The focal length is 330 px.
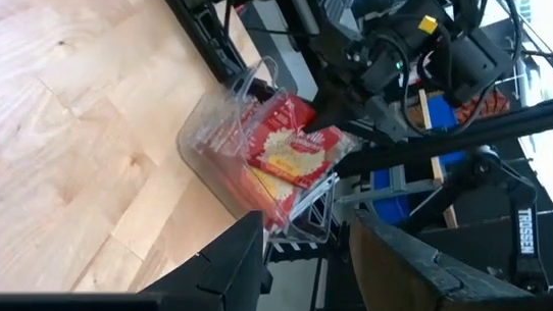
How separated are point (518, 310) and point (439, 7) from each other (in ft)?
1.264

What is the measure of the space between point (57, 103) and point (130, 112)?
76 mm

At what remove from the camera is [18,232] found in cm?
24.7

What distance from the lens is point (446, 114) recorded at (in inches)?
120.82

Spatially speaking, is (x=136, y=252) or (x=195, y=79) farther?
(x=195, y=79)

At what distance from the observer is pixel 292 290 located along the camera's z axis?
2.015 metres

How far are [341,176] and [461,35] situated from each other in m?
0.310

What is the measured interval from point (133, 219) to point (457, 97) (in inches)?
14.62

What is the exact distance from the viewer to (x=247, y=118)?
40.2 cm

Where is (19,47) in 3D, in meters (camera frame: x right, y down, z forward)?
(-0.219, -0.092, 0.282)

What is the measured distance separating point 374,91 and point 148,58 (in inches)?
10.78

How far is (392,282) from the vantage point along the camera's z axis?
0.244 ft

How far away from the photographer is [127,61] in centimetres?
37.9

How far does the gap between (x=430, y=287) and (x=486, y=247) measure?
2.344m

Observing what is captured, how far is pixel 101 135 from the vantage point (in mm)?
329

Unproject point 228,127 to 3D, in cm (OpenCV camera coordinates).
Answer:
(-5.6, -3.1, 38.2)

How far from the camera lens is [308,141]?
0.436 m

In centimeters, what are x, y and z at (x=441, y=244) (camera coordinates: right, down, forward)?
(107.9, 58.2, 212.9)

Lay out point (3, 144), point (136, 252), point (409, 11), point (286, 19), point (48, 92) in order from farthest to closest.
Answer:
1. point (286, 19)
2. point (409, 11)
3. point (136, 252)
4. point (48, 92)
5. point (3, 144)

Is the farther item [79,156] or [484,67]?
[484,67]

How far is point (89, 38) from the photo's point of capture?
1.129ft

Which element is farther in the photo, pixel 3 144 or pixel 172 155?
pixel 172 155

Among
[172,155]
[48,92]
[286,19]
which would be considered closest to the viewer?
[48,92]
